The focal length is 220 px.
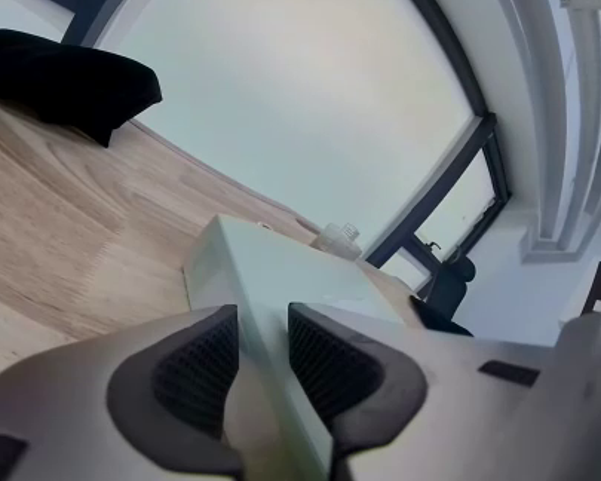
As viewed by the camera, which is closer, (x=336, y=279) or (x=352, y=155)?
(x=336, y=279)

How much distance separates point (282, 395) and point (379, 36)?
1047 millimetres

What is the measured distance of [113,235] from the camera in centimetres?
13.1

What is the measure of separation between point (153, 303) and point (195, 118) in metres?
0.729

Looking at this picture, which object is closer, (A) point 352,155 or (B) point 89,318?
(B) point 89,318

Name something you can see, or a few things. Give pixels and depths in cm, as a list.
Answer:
- box (275,309): 13.1 cm

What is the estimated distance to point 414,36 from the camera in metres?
0.669

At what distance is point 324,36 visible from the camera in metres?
0.592

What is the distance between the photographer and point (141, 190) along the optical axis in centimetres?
18.8

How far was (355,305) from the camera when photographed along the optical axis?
21.1cm

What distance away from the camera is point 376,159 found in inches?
37.77

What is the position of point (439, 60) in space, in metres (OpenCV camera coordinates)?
(0.677, -0.772, 0.760)

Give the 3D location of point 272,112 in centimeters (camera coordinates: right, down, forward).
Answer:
(-9.0, -45.3, 70.5)

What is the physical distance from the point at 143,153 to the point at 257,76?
58.4 cm

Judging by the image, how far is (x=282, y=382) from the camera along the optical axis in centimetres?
10.0

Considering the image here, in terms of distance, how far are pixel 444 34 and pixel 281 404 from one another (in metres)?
1.260

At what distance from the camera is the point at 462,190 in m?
1.264
